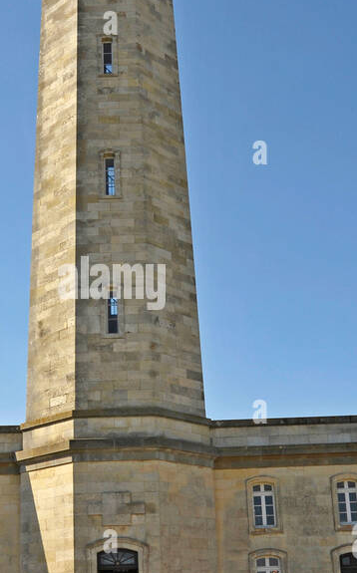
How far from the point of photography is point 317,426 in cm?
3091

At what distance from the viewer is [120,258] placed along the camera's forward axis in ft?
93.6

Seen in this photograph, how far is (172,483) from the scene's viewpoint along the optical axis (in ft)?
87.9

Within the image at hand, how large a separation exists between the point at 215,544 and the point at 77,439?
635 cm

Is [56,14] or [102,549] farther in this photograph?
[56,14]

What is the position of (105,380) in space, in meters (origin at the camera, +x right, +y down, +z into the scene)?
(-2.38, 3.04, 27.18)

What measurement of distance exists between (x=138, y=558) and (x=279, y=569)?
5.90m

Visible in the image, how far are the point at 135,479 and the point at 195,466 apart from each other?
2.64m

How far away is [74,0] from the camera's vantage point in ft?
105

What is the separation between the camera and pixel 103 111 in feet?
99.7

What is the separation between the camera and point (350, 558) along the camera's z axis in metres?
29.5

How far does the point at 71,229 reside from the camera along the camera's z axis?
28.9 m

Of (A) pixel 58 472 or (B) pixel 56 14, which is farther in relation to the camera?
(B) pixel 56 14

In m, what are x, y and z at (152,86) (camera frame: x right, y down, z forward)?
(-1.00, -7.27, 31.37)

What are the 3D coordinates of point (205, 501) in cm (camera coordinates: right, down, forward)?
(89, 717, 2804)

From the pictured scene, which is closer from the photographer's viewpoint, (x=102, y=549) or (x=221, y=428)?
(x=102, y=549)

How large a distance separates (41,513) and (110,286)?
7.79 meters

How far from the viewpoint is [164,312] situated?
93.4 ft

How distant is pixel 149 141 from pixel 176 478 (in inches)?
464

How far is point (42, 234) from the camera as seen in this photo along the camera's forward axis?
98.3ft

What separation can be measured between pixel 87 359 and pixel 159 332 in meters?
2.56
